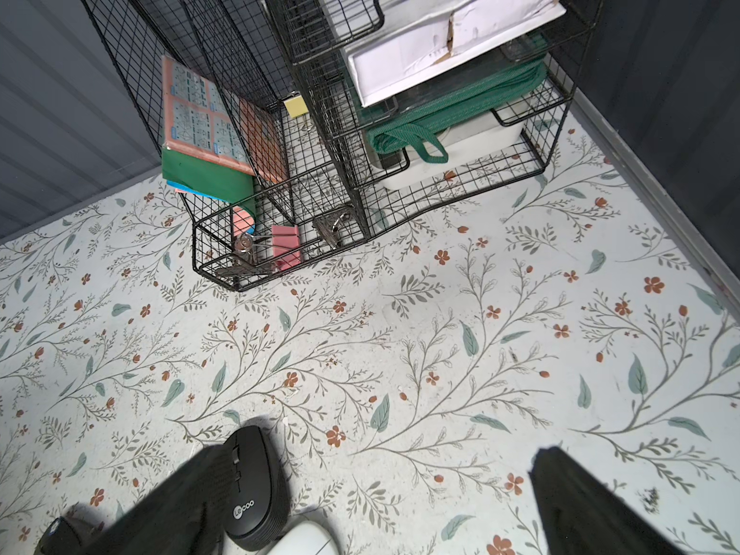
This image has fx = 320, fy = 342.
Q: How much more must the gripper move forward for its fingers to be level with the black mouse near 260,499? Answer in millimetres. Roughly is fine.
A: About 114 mm along the axis.
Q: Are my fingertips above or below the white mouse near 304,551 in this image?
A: The fingertips appear above the white mouse near 304,551 in the image.
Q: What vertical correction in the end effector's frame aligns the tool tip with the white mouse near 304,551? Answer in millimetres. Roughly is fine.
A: It's 225 mm down in the gripper's frame.
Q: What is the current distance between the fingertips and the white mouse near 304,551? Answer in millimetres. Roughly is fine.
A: roughly 250 mm
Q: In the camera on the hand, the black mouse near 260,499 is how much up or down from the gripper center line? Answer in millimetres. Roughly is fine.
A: Go 208 mm down.
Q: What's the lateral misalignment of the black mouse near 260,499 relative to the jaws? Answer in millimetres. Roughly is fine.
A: Just about 115 mm to the left.
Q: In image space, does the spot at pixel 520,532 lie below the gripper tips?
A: Yes.
